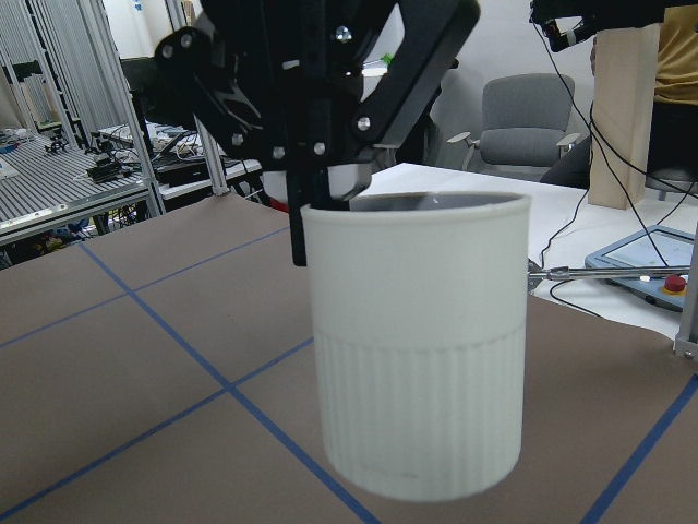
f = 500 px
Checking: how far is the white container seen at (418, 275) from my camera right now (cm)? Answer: 16
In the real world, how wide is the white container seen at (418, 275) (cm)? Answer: 7
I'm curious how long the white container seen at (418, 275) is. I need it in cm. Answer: 12
